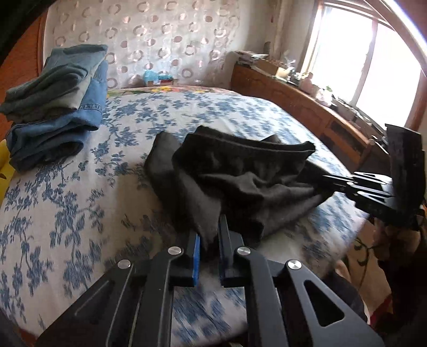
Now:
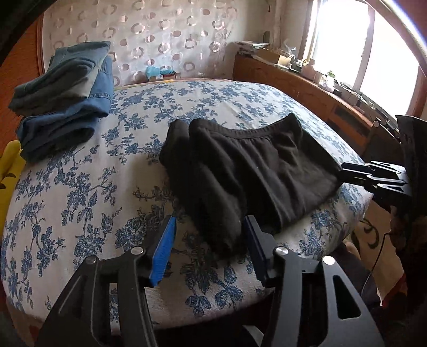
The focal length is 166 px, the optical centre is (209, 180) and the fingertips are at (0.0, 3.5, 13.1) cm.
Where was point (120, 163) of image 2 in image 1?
[108, 185]
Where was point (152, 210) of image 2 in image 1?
[140, 242]
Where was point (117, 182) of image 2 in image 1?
[105, 205]
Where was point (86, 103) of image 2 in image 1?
[76, 115]
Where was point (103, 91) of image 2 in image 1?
[95, 102]
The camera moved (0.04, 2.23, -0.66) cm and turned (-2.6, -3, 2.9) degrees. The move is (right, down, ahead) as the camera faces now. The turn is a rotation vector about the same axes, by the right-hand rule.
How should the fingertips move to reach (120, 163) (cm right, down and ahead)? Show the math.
Match in image 1: (108, 185)
Lens distortion: too large to triangulate
Estimated depth ≈ 16.7 cm
Right of the camera ≈ -10.0 cm
Down from the camera ≈ -2.0 cm
From the fingertips = (right, down, depth) − fingertips = (-10.0, -2.0, 16.7) − (0.0, 3.5, 13.1) = (-10.0, -5.5, 3.6) cm
Would the fingertips close on that exact spot? no
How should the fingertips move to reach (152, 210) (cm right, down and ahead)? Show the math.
Match in image 1: (140, 242)
Lens distortion: too large to triangulate
Estimated depth ≈ 13.6 cm
Right of the camera ≈ -4.9 cm
Down from the camera ≈ 2.6 cm
From the fingertips = (right, down, depth) − fingertips = (-4.9, 2.6, 13.6) − (0.0, 3.5, 13.1) = (-4.9, -0.9, 0.5) cm
Would the fingertips close on that exact spot? maybe
